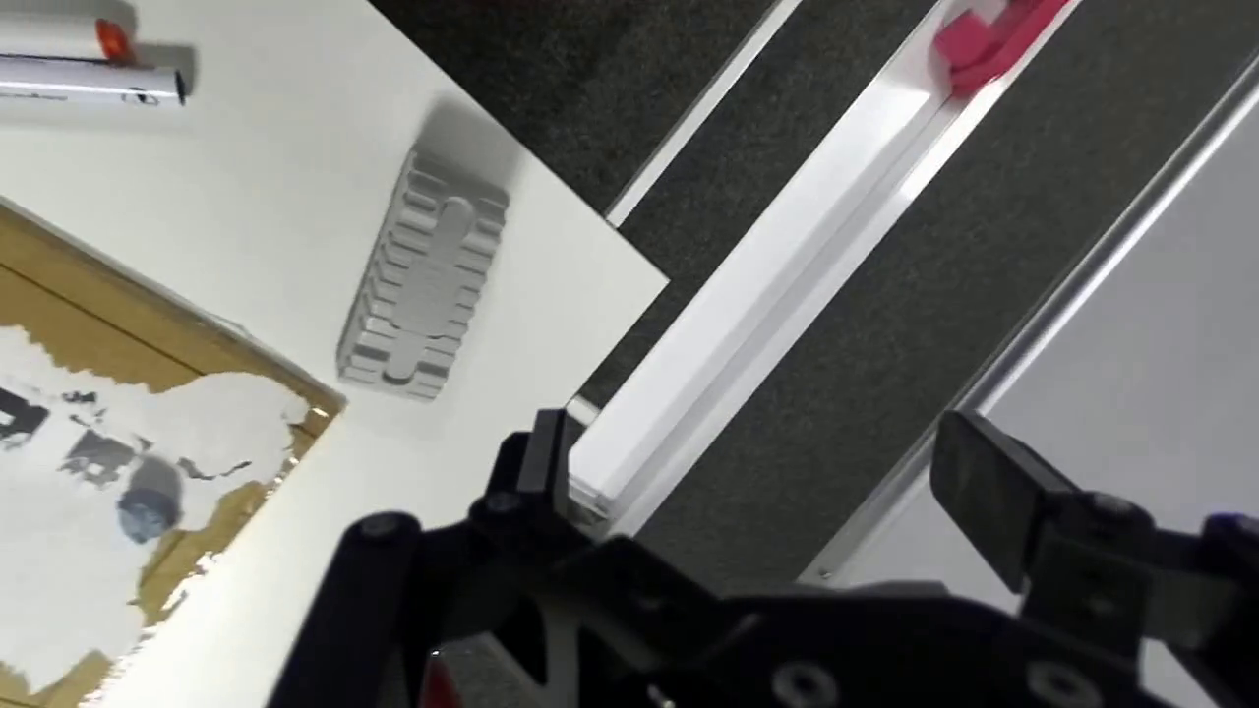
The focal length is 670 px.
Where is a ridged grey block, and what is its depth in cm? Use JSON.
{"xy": [435, 249], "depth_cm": 35.8}
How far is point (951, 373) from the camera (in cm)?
170.1
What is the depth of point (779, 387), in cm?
152.9
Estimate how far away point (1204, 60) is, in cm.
159.7
